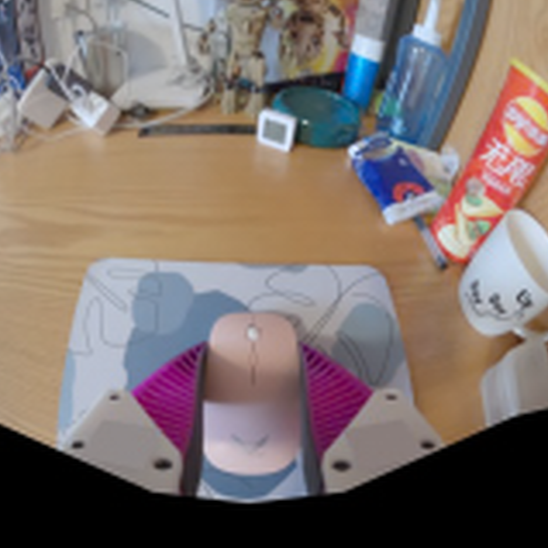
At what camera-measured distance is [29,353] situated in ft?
0.584

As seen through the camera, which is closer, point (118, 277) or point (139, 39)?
point (118, 277)

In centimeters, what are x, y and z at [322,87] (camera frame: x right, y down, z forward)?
(8.6, -30.0, 42.2)

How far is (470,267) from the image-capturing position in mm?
249

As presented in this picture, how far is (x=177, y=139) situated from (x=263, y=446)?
13.61 inches

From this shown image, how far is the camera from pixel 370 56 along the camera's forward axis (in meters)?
0.331

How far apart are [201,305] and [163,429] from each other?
0.148m

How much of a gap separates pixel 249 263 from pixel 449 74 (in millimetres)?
352

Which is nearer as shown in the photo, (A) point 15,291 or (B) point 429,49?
(A) point 15,291

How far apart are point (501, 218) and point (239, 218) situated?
0.255 m

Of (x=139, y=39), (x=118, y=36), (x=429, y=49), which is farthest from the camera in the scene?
(x=139, y=39)

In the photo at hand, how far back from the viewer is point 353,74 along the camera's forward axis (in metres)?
0.368

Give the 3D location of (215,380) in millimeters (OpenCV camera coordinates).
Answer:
(-29, 55, 146)

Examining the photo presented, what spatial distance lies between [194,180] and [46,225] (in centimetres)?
17.1

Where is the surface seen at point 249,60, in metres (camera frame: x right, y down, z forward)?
(-0.027, -0.282, 0.328)

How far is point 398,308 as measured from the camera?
249 mm

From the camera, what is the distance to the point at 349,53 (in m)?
0.370

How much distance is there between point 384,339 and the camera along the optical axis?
0.229 meters

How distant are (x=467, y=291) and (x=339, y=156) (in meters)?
0.225

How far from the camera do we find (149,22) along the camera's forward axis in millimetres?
335

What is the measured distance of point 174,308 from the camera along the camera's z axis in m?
0.222

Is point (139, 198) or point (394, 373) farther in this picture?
point (139, 198)

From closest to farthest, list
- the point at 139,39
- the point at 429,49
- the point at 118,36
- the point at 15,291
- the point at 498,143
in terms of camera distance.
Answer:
the point at 498,143, the point at 15,291, the point at 429,49, the point at 118,36, the point at 139,39
